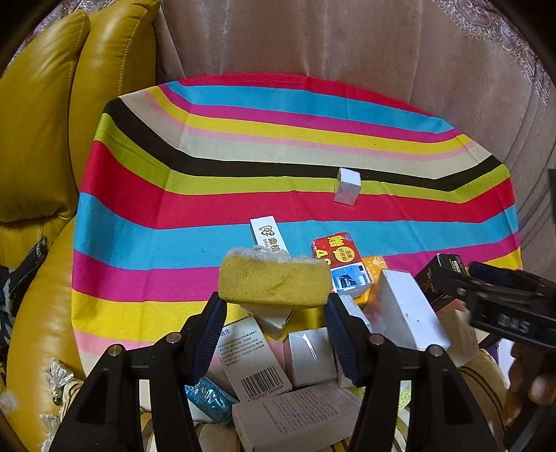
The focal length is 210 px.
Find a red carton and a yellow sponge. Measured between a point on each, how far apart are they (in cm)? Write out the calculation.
Red carton: at (339, 258), depth ≈ 18.0 cm
Yellow sponge: at (274, 283), depth ≈ 10.4 cm
Difference across the image ≈ 5.8 cm
Depth difference = 18.0 - 10.4 = 7.6 cm
Straight-line distance = √(difference across the image² + depth difference²) = √(5.8² + 7.6²) = 9.6 cm
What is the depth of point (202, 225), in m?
0.263
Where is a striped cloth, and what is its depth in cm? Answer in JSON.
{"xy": [243, 167], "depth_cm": 35.2}
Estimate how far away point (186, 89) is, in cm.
39.1
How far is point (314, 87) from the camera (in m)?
0.428
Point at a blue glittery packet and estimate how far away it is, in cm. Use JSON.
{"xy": [208, 400], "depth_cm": 11.6}
